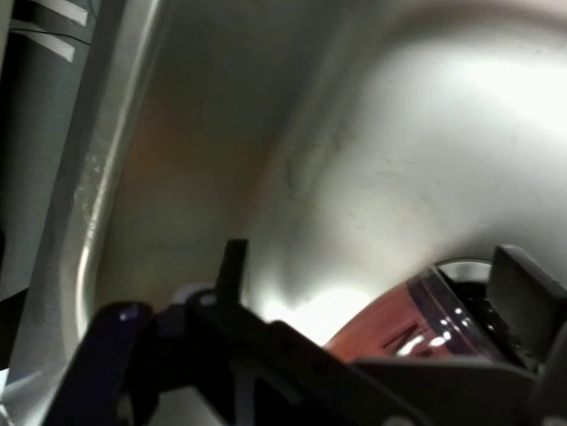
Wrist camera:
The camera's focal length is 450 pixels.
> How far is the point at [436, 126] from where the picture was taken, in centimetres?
30.1 cm.
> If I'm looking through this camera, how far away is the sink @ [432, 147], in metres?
Roughly 0.303 m.
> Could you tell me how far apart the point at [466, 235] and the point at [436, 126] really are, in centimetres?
I'd say 7.4 cm.
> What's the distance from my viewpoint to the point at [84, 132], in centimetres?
The point at [84, 132] sits about 26.4 cm away.
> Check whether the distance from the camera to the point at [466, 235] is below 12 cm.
no
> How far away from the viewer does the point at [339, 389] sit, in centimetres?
Around 7.9 cm.
